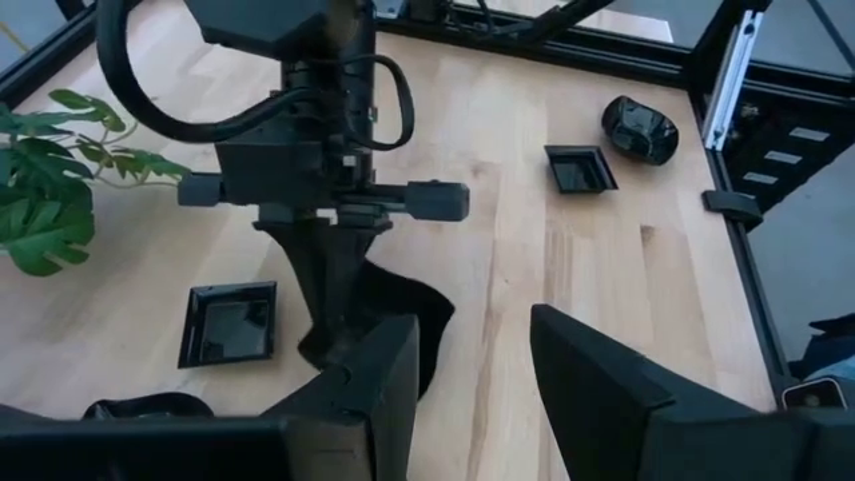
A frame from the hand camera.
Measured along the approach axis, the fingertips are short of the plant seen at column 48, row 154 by 194 mm.
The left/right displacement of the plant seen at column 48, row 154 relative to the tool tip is 269 mm left.
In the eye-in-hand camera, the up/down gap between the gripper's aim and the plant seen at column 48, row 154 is 14 mm up.
